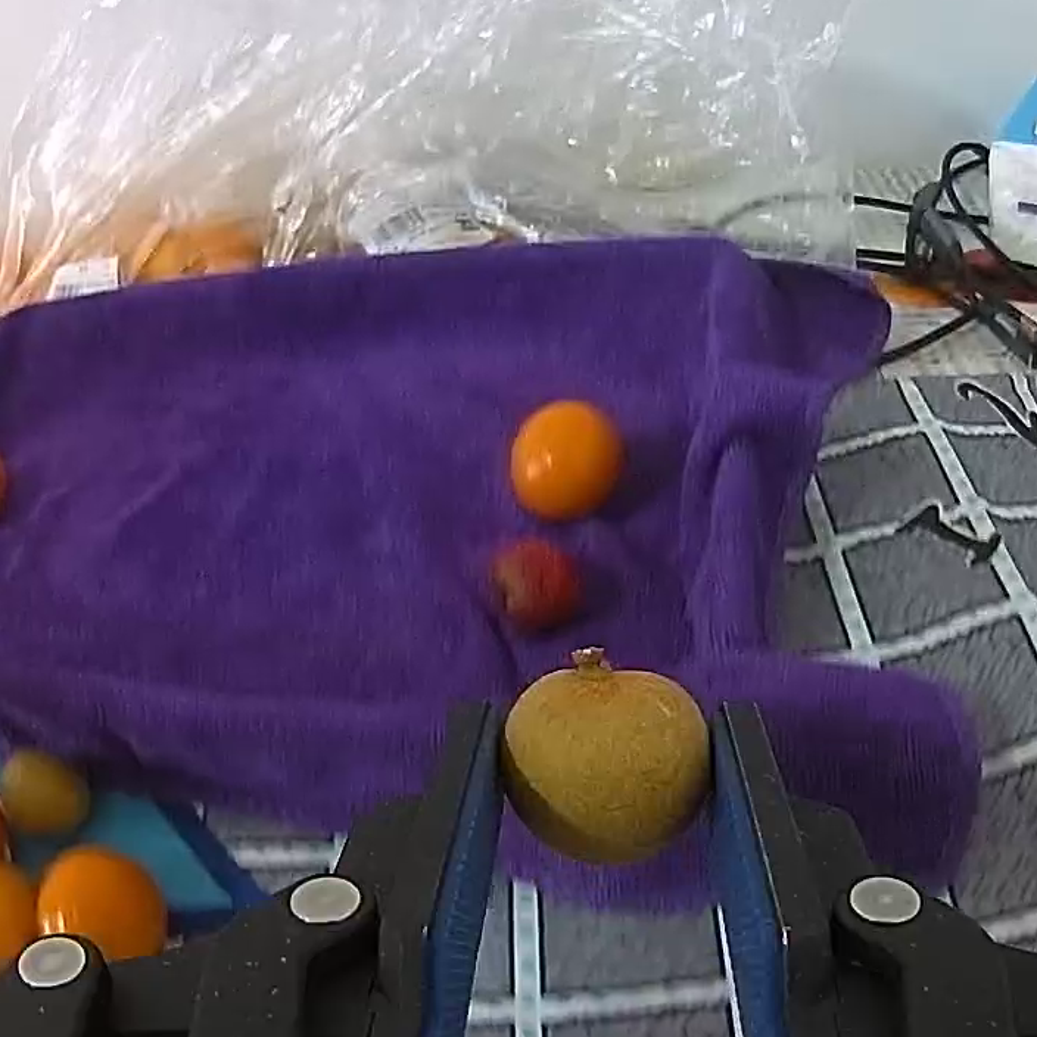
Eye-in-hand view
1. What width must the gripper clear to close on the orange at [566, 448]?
My estimate is 3.1 cm.
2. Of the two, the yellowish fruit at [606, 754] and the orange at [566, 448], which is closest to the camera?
I'd say the yellowish fruit.
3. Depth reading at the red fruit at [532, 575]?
About 22.1 cm from the camera.
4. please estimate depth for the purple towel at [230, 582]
About 25.3 cm.
